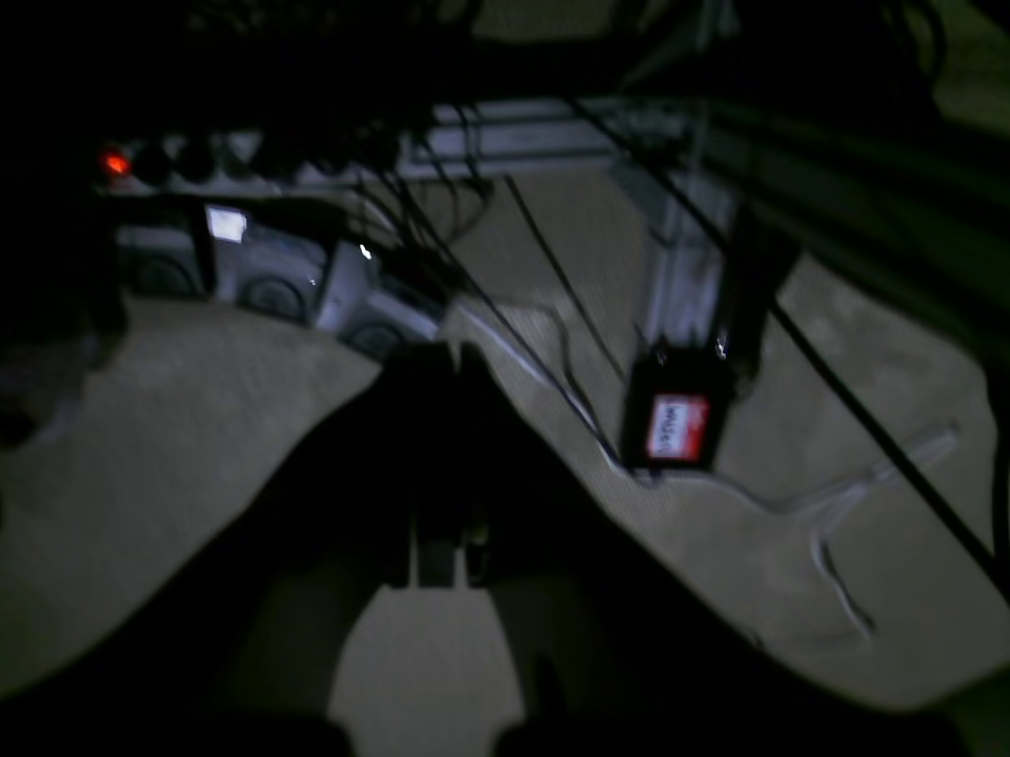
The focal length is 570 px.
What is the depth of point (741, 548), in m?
0.84
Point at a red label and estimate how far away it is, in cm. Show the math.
Pixel: (679, 421)
Opposite edges: (649, 422), (704, 433)
Size in the image = √((704 - 649)² + (433 - 422)²) = 56 px
Physical size ≈ 5.9 cm
Distance = focal length × physical size / size in the image = 570 × 5.9 / 56 = 60.1 cm
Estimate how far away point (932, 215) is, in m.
0.22
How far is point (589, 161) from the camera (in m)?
0.50
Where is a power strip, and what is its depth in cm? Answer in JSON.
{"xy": [248, 169], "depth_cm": 49.5}
